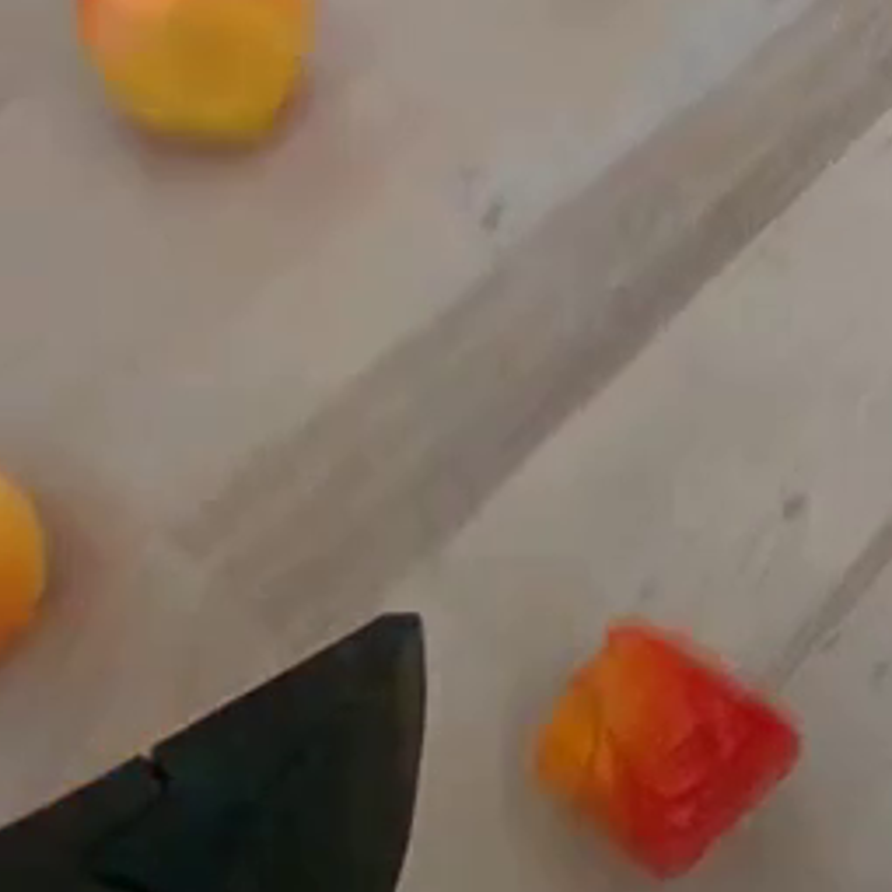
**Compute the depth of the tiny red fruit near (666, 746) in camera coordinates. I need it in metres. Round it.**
Approximately 0.12 m.

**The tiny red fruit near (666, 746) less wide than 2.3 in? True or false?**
true

